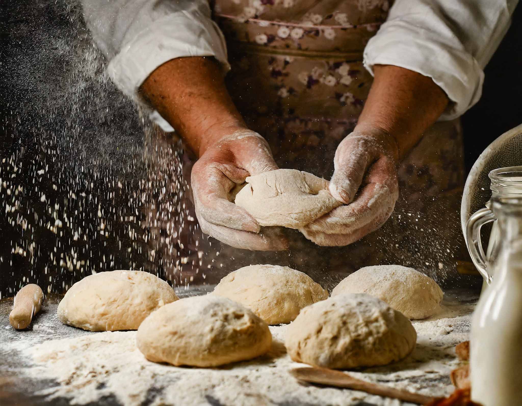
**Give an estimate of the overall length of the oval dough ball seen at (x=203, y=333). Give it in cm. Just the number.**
12.1

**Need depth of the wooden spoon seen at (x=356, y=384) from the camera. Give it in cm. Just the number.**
63.1

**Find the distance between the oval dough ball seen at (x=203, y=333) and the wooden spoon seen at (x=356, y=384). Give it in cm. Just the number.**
14.8

